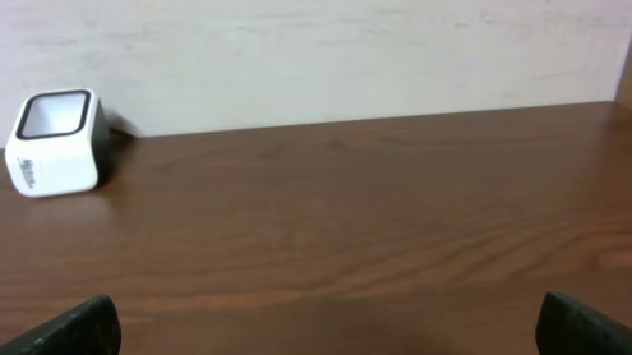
**Find the depth of the spot at pixel <396, 308>.**
30.4 cm

**Is the gap between the camera and the spot at pixel <70, 169> smaller than 80 cm? Reply YES or NO.**
YES

**Camera distance of the spot at pixel <443, 314>?**
29.7 cm

**How far does the camera sit from the spot at pixel <585, 250>?**
34.7 cm

**Give me the depth of the spot at pixel <609, 286>.**
31.0 cm

